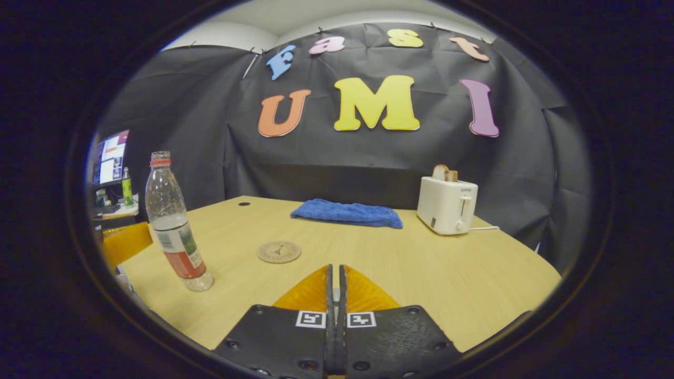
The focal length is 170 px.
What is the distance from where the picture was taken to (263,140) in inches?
31.09

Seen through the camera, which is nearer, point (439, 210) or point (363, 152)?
point (439, 210)

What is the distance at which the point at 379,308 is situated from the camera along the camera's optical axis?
0.239 feet

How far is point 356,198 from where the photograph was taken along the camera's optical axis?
0.699 meters

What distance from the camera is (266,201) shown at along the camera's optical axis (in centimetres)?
76.4

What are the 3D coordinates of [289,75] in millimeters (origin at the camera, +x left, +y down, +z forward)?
(296, -805, 738)

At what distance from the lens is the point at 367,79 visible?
1.931ft

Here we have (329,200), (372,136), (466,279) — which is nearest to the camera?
(466,279)

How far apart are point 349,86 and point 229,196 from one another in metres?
0.978

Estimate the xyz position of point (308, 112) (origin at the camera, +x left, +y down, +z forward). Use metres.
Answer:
(0.145, -0.446, 0.722)

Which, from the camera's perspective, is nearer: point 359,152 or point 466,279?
point 466,279

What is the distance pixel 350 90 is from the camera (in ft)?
2.065

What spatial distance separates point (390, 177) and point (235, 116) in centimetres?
99.8

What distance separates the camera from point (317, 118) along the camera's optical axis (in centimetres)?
71.1

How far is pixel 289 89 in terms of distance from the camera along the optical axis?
0.746 m

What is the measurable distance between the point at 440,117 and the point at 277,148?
0.752 m

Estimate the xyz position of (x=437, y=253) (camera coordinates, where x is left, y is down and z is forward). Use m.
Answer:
(-0.220, 0.152, 0.305)

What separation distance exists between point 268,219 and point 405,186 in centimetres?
51.9

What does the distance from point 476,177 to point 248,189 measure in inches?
44.65

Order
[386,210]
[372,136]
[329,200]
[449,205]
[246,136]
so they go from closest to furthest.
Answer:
[449,205] → [386,210] → [372,136] → [329,200] → [246,136]

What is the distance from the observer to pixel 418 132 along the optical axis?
0.557 meters

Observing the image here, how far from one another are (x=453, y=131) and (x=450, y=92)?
206 mm

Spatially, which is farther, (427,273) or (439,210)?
(439,210)
